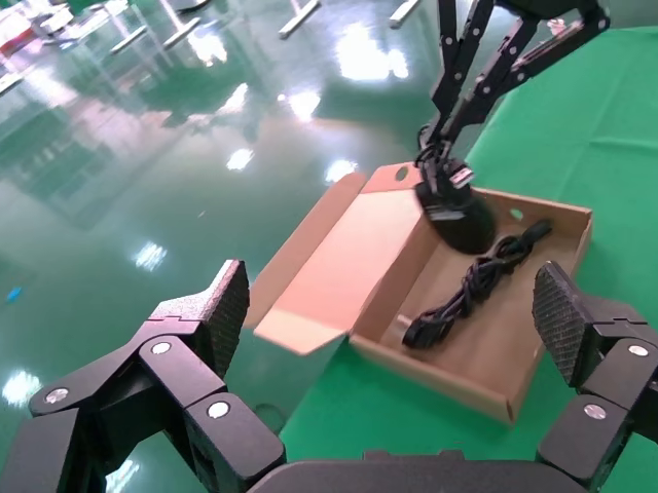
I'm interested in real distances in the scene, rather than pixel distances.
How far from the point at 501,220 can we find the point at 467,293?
12.5cm

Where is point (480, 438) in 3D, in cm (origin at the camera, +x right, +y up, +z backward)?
(14.5, -18.3, -41.3)

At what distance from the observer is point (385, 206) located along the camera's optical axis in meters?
0.642

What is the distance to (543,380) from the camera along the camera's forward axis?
42.1 cm

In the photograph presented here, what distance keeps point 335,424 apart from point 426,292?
0.187 meters

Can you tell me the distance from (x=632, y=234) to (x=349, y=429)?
38.6 cm

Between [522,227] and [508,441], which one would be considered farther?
[522,227]

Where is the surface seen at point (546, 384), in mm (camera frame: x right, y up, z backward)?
(212, -135, -418)

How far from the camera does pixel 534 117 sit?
0.668 m

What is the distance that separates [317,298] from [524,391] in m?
0.278

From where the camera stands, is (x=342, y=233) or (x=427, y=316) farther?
(x=342, y=233)

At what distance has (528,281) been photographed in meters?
0.491

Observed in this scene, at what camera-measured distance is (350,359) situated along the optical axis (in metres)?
0.525

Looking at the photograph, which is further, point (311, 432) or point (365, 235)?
point (365, 235)

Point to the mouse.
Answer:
(463, 217)

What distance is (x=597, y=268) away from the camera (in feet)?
1.551

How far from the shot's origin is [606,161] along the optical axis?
56.0 cm

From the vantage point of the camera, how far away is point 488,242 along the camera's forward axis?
51.6 cm
